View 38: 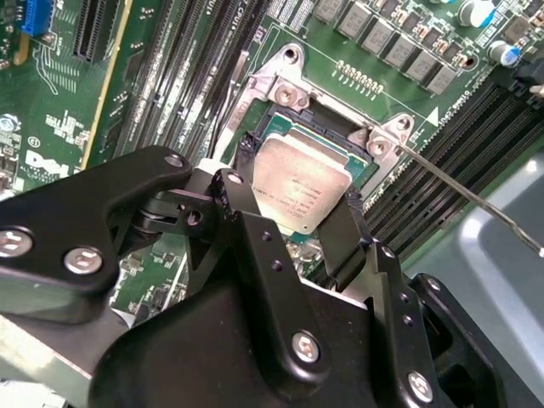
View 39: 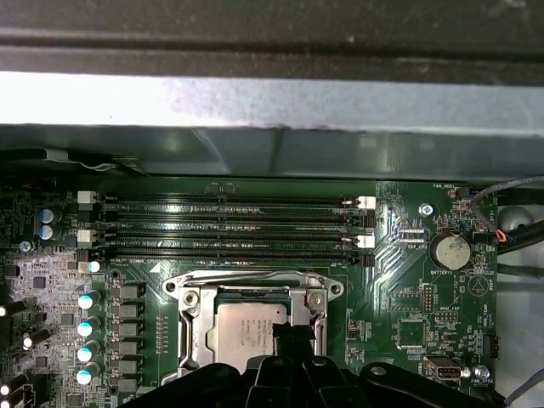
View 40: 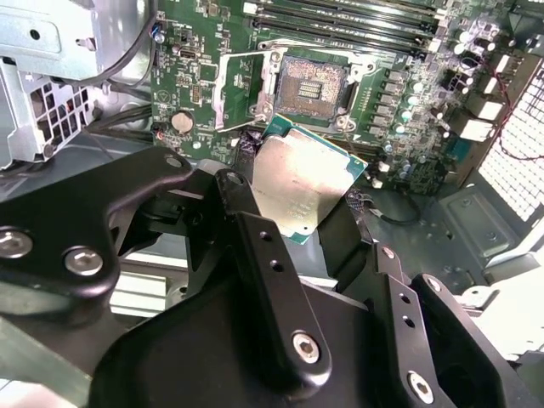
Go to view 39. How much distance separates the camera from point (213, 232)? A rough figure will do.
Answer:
about 19 centimeters
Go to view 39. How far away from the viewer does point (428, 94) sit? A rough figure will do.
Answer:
about 5 centimeters
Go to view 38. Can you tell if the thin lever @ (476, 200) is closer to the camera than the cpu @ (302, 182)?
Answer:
yes
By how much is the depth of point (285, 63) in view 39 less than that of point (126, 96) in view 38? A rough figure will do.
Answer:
8 centimeters
